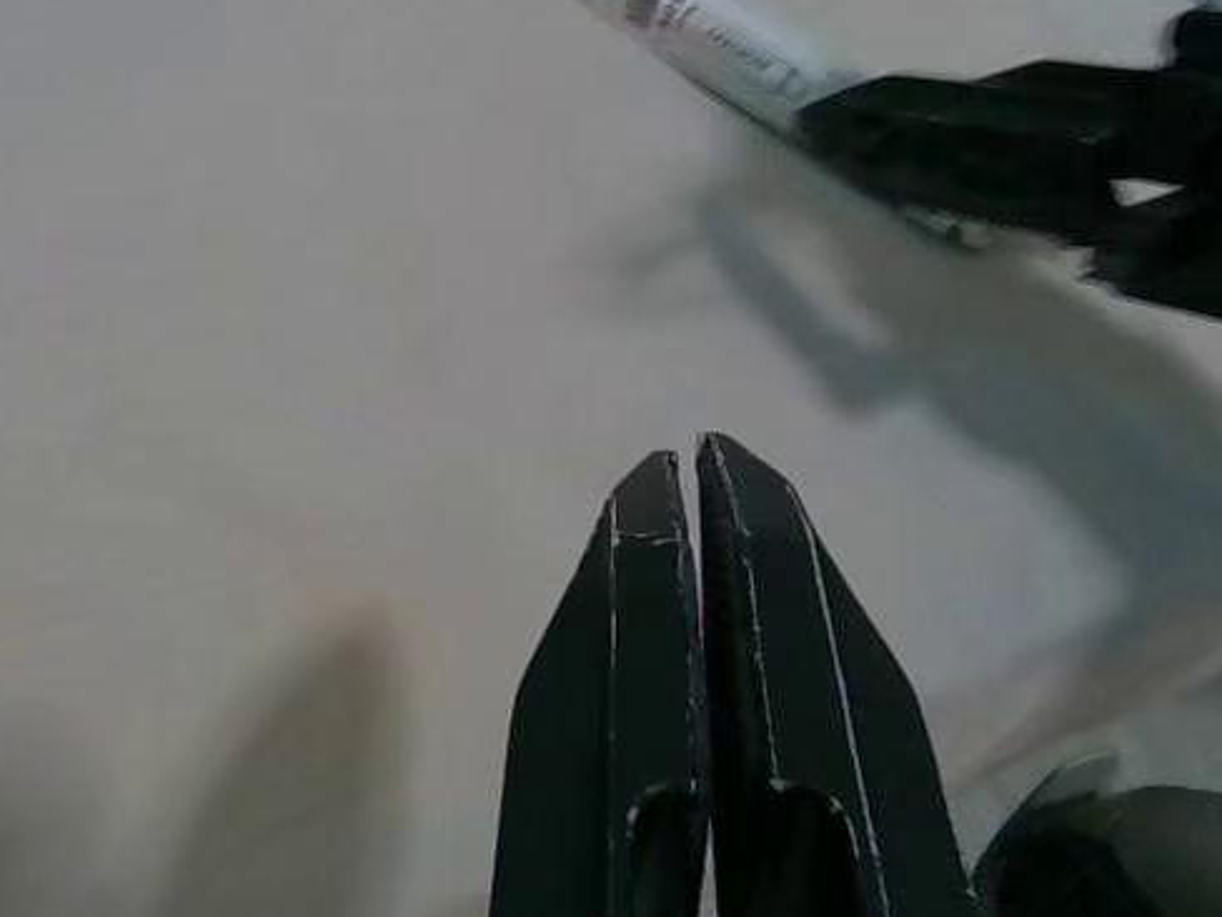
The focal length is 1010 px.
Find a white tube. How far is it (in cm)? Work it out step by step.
Location: (742, 53)
Edge pixels: (693, 78), (740, 1)
Size in pixels = √((740 − 693)² + (78 − 1)²) = 90 px
Physical size ≈ 2.6 cm
Depth = focal length × physical size ÷ size in pixels = 1010 × 2.6 ÷ 90 = 29.2 cm
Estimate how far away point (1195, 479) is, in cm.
23.8
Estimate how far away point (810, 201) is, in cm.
26.1
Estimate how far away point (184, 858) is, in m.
0.157
